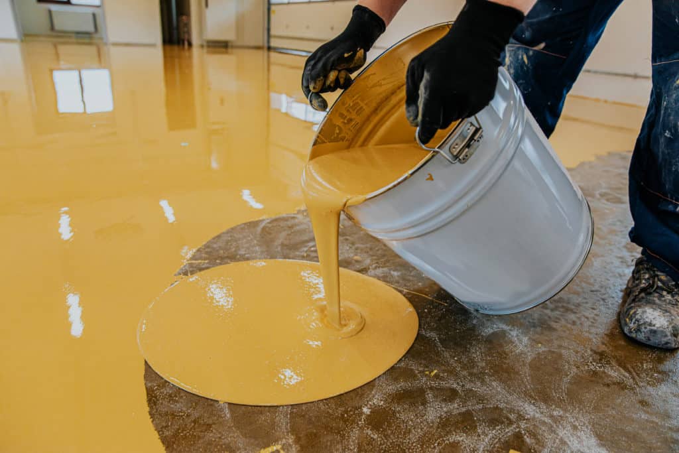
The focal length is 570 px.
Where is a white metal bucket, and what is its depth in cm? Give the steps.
Location: (471, 199)
Endpoints: (352, 85), (564, 284)
Apparent size = sqrt((564 - 352)^2 + (284 - 85)^2) = 291 px
Real size: about 37.0 cm
Depth = focal length * real size / apparent size = 570 * 37.0 / 291 = 72.5 cm
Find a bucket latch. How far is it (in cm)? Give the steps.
Location: (458, 141)
Endpoints: (423, 148), (483, 132)
Apparent size = sqrt((483 - 423)^2 + (148 - 132)^2) = 62 px
Real size: about 7.0 cm
Depth = focal length * real size / apparent size = 570 * 7.0 / 62 = 64.4 cm
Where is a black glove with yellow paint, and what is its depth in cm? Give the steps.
Location: (341, 56)
Endpoints: (307, 98), (374, 14)
Apparent size = sqrt((374 - 307)^2 + (98 - 14)^2) = 107 px
Real size: about 16.1 cm
Depth = focal length * real size / apparent size = 570 * 16.1 / 107 = 85.8 cm
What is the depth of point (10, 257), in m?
0.968
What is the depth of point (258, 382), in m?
0.740
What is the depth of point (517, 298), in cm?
80.3
